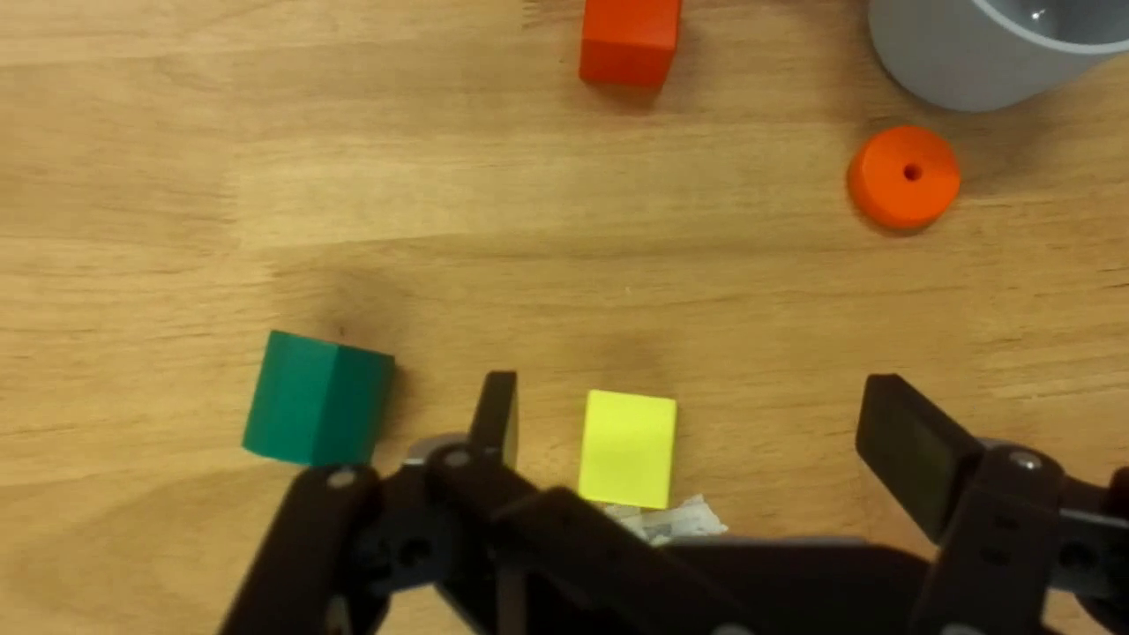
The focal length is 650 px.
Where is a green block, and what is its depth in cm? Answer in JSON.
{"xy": [323, 386], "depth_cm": 19.2}
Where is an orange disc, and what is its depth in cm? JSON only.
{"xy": [903, 175], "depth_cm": 23.8}
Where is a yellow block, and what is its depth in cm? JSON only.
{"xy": [629, 420], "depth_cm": 20.1}
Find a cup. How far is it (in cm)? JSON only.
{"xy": [974, 54], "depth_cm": 20.6}
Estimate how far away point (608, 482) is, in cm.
19.9
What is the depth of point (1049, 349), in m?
0.239
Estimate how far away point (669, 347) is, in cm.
23.5
